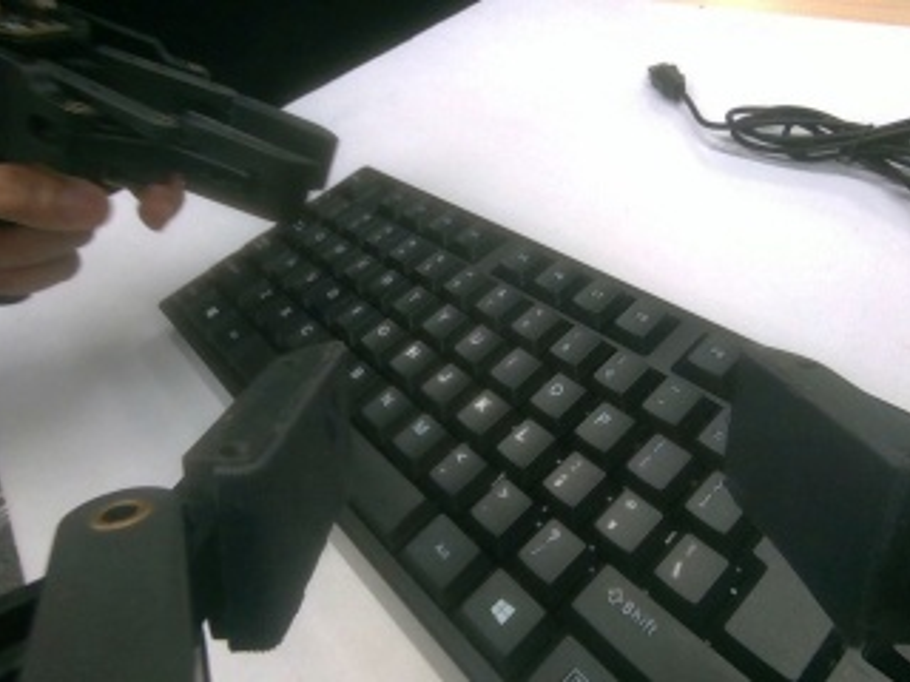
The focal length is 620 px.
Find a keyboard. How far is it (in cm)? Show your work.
Pixel: (544, 518)
Opposite edges: (409, 603), (732, 334)
Apparent size = sqrt((732 - 409)^2 + (603 - 334)^2) = 420 px
True size ≈ 12.4 cm
Distance from the camera = focal length * true size / apparent size = 620 * 12.4 / 420 = 18.3 cm
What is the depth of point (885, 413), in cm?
7.5
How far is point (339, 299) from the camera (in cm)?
25.2
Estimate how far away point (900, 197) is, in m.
0.253
